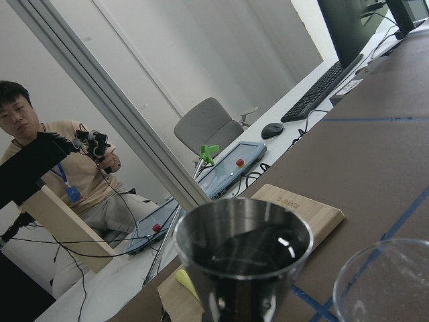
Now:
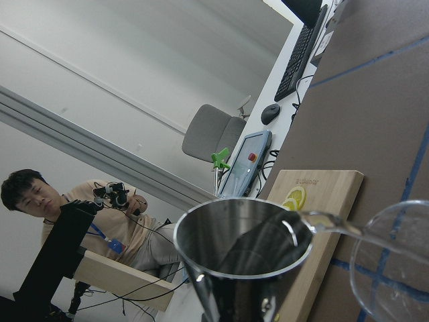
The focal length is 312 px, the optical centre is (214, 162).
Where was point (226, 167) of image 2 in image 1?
[210, 162]
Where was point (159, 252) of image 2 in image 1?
[113, 216]
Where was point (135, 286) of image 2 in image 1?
[78, 238]
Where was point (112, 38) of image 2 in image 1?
out of view
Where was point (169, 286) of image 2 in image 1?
[110, 251]
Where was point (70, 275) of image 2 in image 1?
[19, 202]
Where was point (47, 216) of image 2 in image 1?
[18, 137]
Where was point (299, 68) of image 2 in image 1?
[315, 100]
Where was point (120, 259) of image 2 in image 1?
[73, 207]
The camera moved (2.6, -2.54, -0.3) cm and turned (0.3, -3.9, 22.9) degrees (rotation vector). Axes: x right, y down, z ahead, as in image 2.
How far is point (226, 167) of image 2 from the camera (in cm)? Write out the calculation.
Match in image 1: (210, 162)
Lens distortion: small
Without the rotation = (210, 162) rotated by (-0.3, 3.9, -22.9) degrees = (231, 161)
Shift in y = 161 - 167 = -6 px, too small to triangulate
Estimated depth: about 136.4 cm
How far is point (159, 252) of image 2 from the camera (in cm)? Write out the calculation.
Match in image 1: (113, 216)
Lens distortion: small
Without the rotation = (113, 216) rotated by (-0.3, 3.9, -22.9) degrees = (164, 247)
Shift in x = 164 - 159 = 5 px, too small to triangulate
Estimated depth: about 162.0 cm
